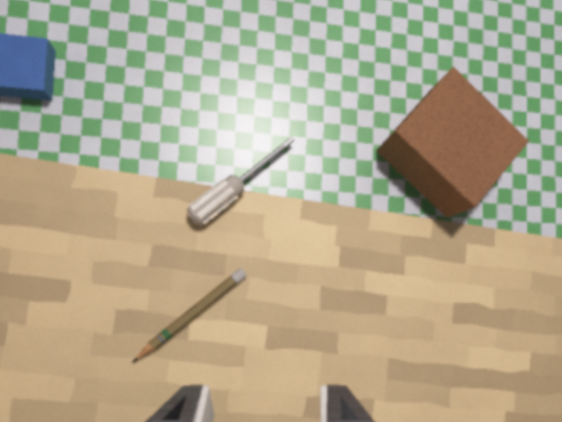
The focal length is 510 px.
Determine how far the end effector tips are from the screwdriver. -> around 0.308 m
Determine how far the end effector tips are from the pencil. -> around 0.301 m
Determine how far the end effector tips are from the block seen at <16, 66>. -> around 0.379 m
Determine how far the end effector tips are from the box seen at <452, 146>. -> around 0.335 m
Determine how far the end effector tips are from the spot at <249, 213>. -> around 0.321 m
